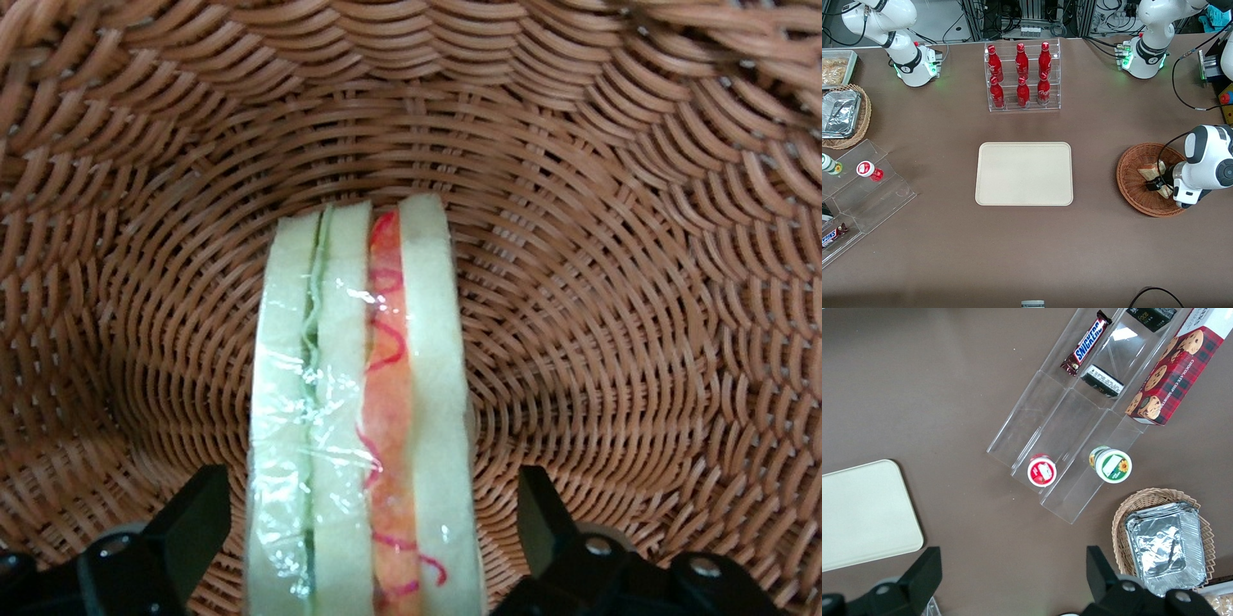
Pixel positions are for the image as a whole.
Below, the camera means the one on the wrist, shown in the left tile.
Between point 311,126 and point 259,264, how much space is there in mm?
46

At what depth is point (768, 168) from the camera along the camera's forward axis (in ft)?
0.365

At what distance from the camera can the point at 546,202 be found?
5.67 inches

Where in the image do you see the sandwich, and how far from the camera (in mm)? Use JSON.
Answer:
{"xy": [365, 425], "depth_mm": 107}

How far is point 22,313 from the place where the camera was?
0.491 feet

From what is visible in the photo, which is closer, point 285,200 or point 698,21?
point 698,21

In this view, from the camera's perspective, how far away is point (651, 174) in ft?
0.447

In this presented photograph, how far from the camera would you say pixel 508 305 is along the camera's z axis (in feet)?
0.528

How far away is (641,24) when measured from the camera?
94 mm

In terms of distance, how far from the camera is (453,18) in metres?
0.108

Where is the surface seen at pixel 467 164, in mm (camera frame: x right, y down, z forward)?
(15, -43, 140)

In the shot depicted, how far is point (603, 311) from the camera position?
0.516ft

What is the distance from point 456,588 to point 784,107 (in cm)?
11.5

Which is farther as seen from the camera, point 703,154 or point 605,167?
point 605,167

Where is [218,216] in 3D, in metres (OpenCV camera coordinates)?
(-0.059, -0.030, 0.151)

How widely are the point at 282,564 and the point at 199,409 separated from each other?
9.2cm

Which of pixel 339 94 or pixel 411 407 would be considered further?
pixel 339 94
